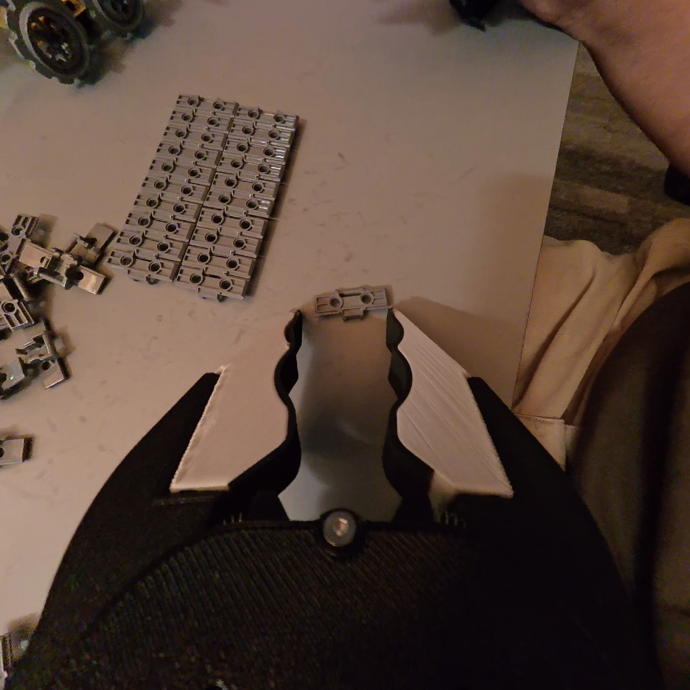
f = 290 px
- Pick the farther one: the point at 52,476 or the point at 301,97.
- the point at 301,97
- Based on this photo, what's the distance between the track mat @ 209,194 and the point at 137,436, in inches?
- 5.3 inches
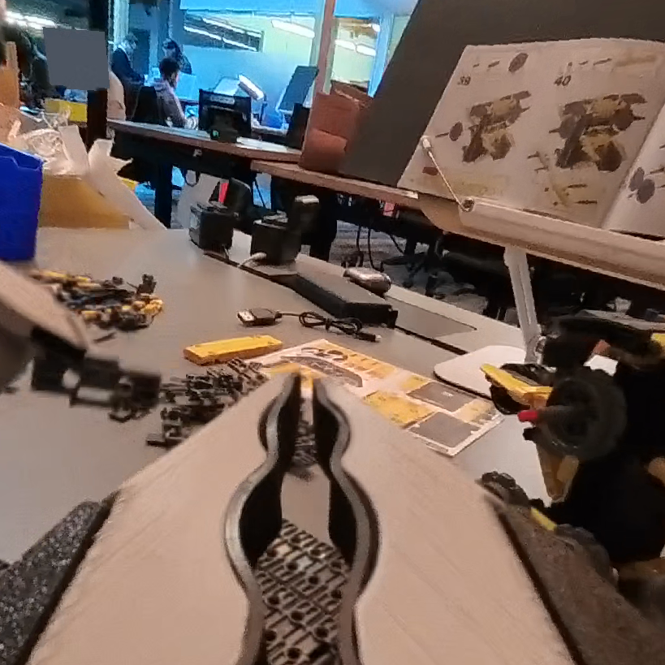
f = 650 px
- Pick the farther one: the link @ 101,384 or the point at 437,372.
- the point at 437,372
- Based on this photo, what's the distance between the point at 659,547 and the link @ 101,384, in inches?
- 11.0 inches
